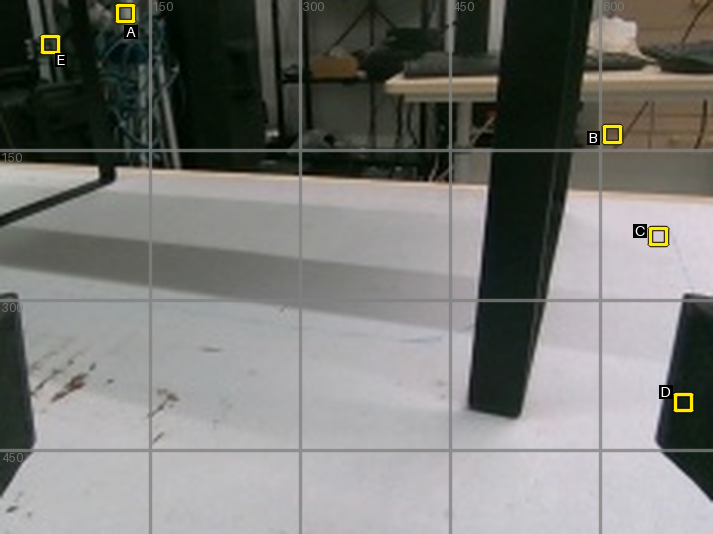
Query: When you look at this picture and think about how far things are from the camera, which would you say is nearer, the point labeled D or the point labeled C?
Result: point labeled D
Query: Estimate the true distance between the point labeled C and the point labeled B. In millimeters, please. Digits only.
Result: 1765
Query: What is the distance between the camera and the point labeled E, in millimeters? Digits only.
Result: 2327
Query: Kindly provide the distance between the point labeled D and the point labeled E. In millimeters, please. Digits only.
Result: 2643
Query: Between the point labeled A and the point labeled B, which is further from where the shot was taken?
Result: point labeled A
